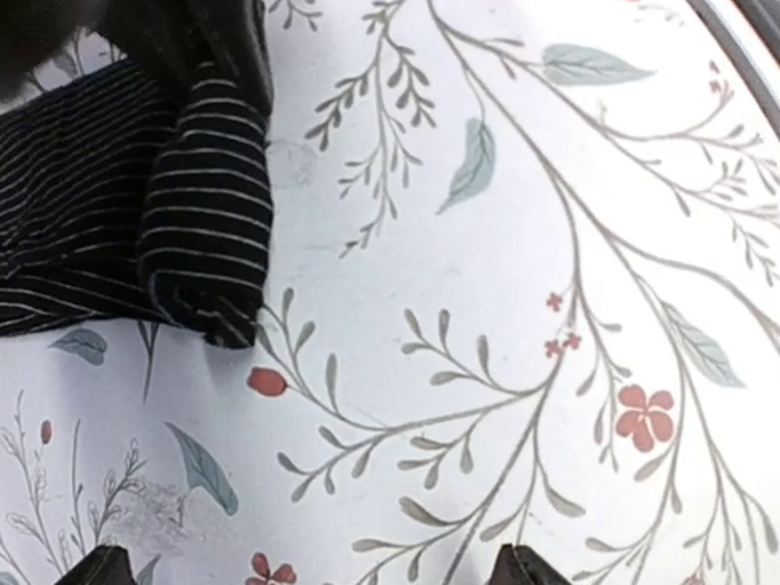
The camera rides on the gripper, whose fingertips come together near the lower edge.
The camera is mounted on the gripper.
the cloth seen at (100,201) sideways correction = Left by 6.8 centimeters.
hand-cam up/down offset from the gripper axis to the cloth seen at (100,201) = Up by 4.6 centimeters.
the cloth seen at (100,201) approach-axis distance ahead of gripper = 9.8 centimeters.
